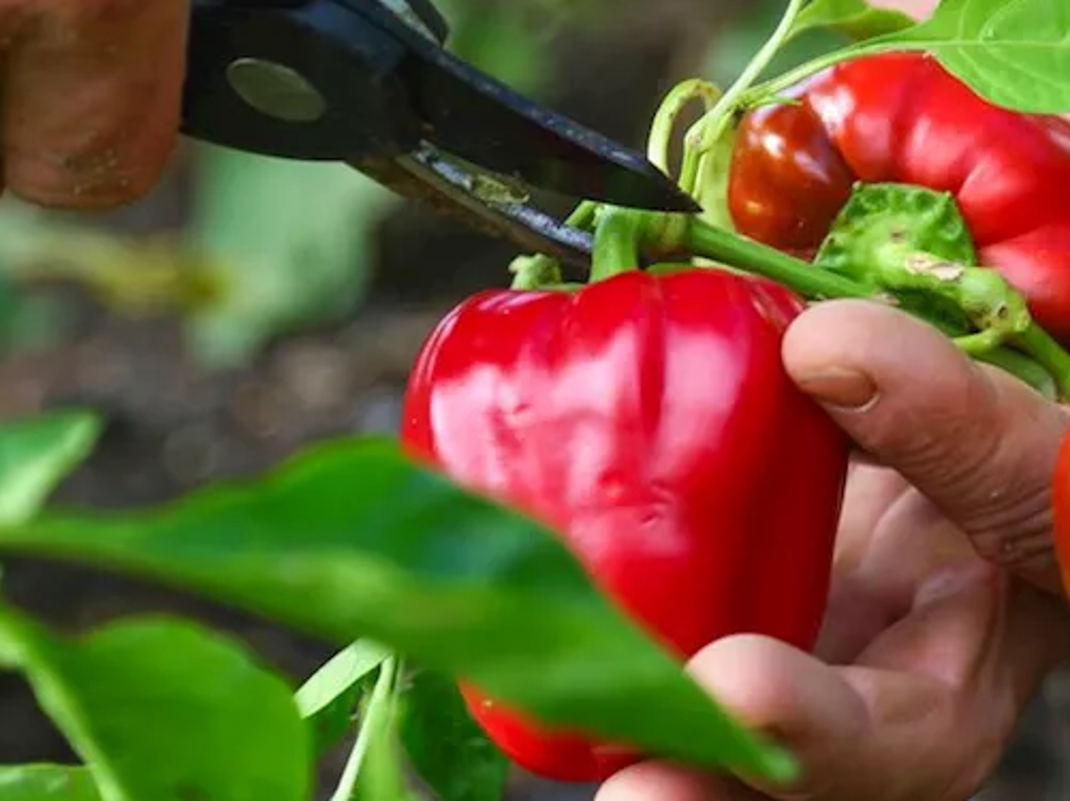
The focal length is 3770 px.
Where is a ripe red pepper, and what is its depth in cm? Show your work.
Pixel: (643, 460)
Edge pixels: (517, 291), (801, 646)
Size in pixels = √((801 − 517)² + (646 − 291)²) = 455 px
True size ≈ 7.5 cm
Depth = focal length × true size / size in pixels = 3770 × 7.5 / 455 = 62.1 cm
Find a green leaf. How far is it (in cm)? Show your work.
Pixel: (417, 592)
Edge pixels: (11, 526), (782, 761)
Size in pixels = √((782 − 11)² + (761 − 526)²) = 806 px
True size ≈ 9.1 cm
Depth = focal length × true size / size in pixels = 3770 × 9.1 / 806 = 42.6 cm
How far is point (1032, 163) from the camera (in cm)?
68.5
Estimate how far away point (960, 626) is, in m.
0.673
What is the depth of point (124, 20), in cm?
62.3
